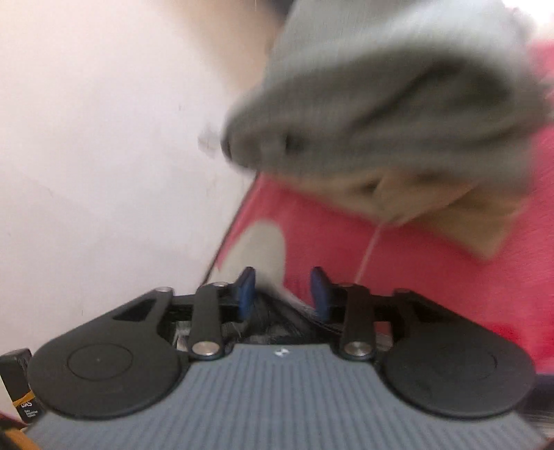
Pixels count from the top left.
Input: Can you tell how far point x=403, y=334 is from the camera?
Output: 67 mm
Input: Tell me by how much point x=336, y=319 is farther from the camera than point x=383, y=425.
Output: 57 mm
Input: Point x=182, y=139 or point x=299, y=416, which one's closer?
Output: Point x=299, y=416
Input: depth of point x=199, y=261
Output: 1004 mm
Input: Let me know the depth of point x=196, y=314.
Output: 77 mm
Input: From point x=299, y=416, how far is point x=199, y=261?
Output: 1025 mm
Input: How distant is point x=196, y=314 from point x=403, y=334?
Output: 65 mm
